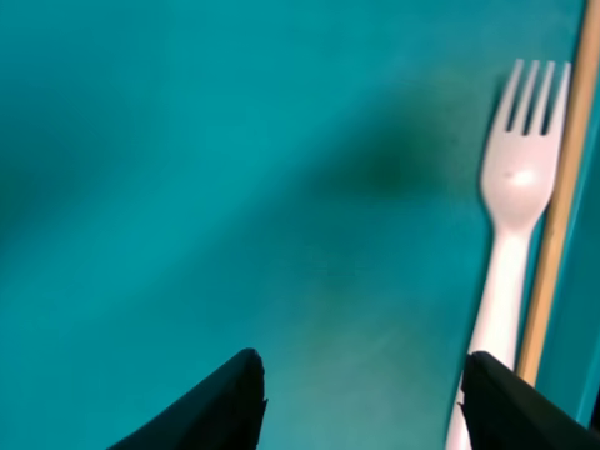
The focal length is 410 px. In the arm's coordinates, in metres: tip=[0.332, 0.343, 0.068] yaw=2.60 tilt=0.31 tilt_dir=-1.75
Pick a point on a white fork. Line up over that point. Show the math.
White fork: at (520, 160)
Going straight down, the gripper lands at: (383, 282)
Error right in the image ~ 0.050 m
Error up in the image ~ 0.050 m
Image right, in the arm's axes = (cos(yaw), sin(yaw)) = (cos(2.60), sin(2.60)) = (-0.857, 0.516)
Image up, in the arm's axes = (-sin(yaw), cos(yaw)) = (-0.516, -0.857)
Move = error right * image right + error up * image up = 0.050 * (-0.857, 0.516) + 0.050 * (-0.516, -0.857) = (-0.069, -0.017) m
New position = tip + move = (0.332, 0.343) + (-0.069, -0.017) = (0.263, 0.326) m
Distance to move = sqrt((-0.069)**2 + (-0.017)**2) = 0.071 m
Lined up to begin with (within 0.02 m)? 0.071 >= 0.02, so no
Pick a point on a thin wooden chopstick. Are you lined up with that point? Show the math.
Thin wooden chopstick: at (595, 18)
Going straight down, the gripper lands at: (383, 282)
Error right in the image ~ 0.075 m
Error up in the image ~ 0.101 m
Image right, in the arm's axes = (cos(yaw), sin(yaw)) = (cos(2.60), sin(2.60)) = (-0.857, 0.516)
Image up, in the arm's axes = (-sin(yaw), cos(yaw)) = (-0.516, -0.857)
Move = error right * image right + error up * image up = 0.075 * (-0.857, 0.516) + 0.101 * (-0.516, -0.857) = (-0.116, -0.048) m
New position = tip + move = (0.332, 0.343) + (-0.116, -0.048) = (0.216, 0.295) m
Distance to move = sqrt((-0.116)**2 + (-0.048)**2) = 0.126 m
Lined up (within 0.02 m)? 0.126 >= 0.02, so no
